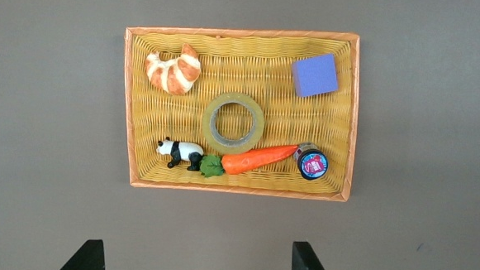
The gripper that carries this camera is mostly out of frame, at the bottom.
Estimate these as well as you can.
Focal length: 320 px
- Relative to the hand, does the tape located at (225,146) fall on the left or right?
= right
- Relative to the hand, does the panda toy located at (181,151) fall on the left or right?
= left
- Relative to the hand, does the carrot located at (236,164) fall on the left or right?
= right
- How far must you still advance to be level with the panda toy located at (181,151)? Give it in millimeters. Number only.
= 441
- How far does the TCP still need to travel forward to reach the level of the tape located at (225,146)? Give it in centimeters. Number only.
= 42
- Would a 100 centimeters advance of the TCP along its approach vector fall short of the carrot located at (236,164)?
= No.
